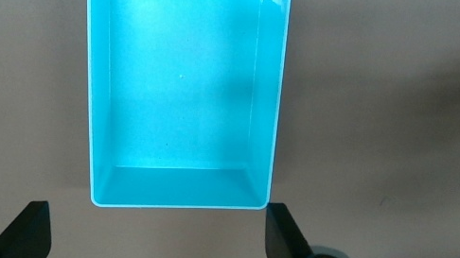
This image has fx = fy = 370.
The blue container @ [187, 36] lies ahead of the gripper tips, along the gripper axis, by 39 centimetres.
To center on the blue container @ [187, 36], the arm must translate right.
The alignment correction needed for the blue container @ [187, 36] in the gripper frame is 2 centimetres to the right and 10 centimetres up.
